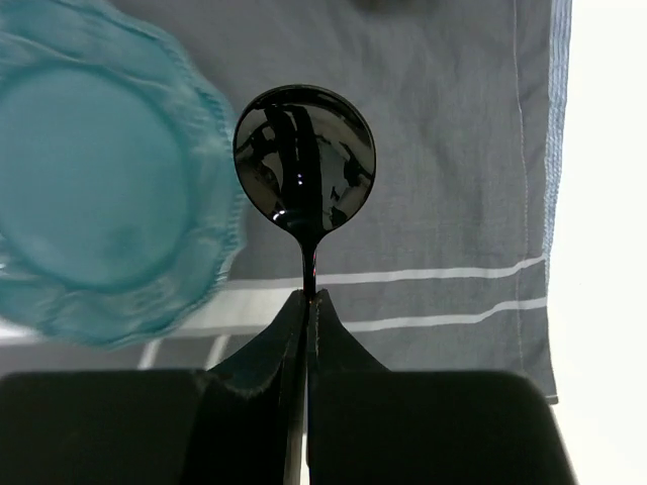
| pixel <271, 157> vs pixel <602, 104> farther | pixel <602, 104> |
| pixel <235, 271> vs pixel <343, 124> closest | pixel <343, 124> |
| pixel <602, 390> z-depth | 11.5 inches |
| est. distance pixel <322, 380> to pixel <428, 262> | 8.8 inches |
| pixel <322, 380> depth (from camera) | 1.3 inches |
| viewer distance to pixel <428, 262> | 9.8 inches |
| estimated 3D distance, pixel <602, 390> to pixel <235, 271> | 11.0 inches |
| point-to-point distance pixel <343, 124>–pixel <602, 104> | 8.4 inches |
